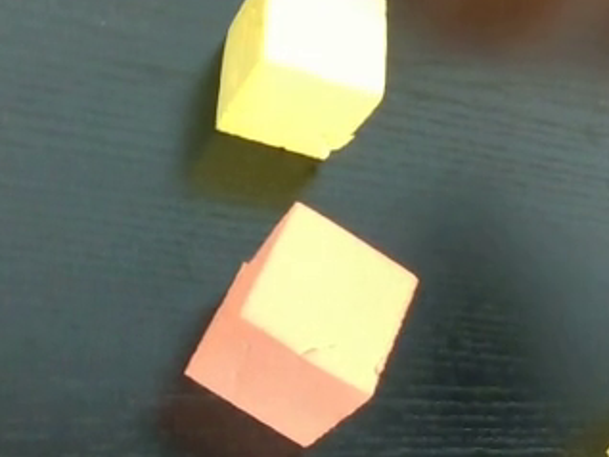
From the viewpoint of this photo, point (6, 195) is 296 millimeters away.
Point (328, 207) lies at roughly 337 millimeters from the camera.
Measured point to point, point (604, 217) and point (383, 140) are 83 millimeters apart.
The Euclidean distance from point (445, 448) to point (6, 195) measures 133 millimeters.
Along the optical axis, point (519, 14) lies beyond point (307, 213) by 130 millimeters.
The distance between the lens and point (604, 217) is 384 millimeters.
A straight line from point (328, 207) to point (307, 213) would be 52 millimeters long.
